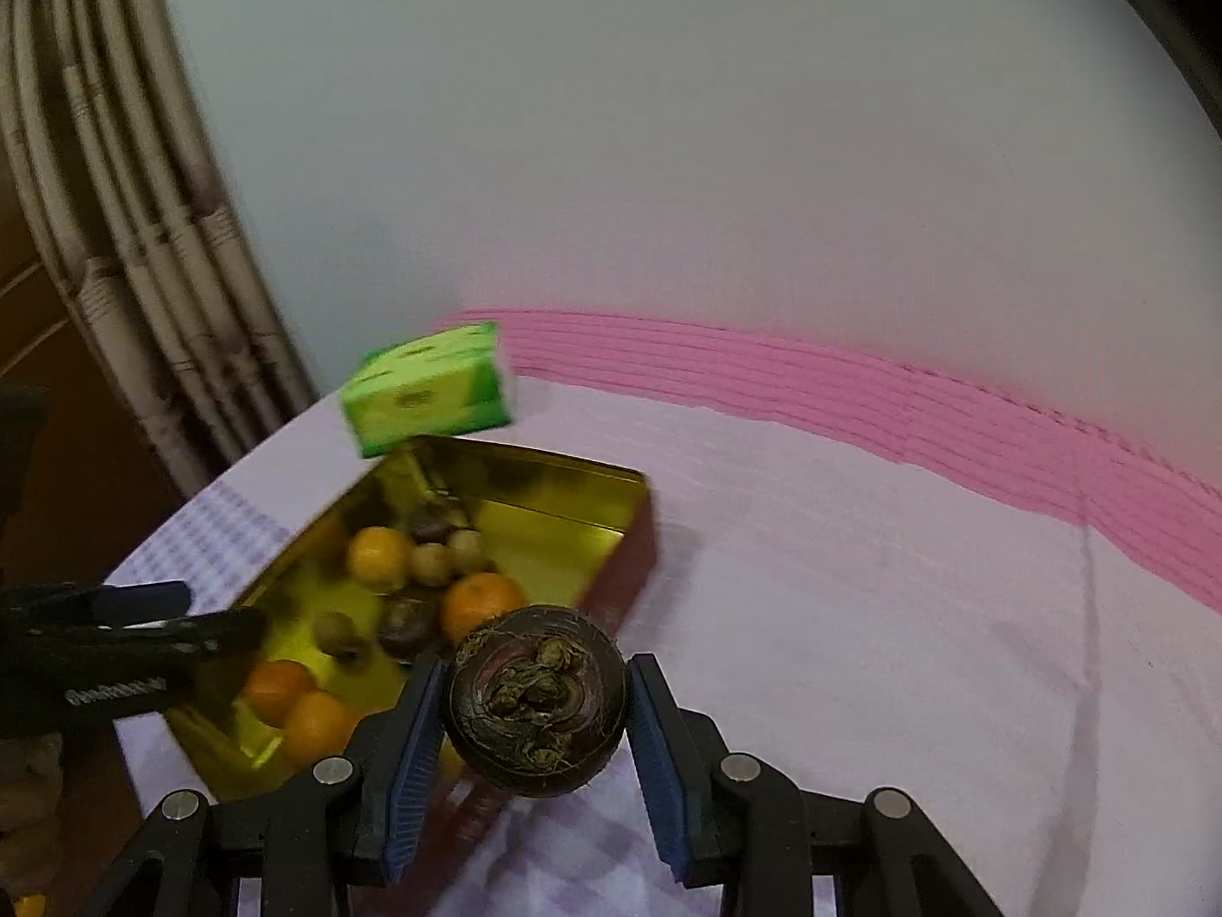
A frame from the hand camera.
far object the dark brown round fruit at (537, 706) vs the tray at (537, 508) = the tray
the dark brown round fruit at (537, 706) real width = 4 cm
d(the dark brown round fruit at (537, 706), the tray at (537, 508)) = 23 cm
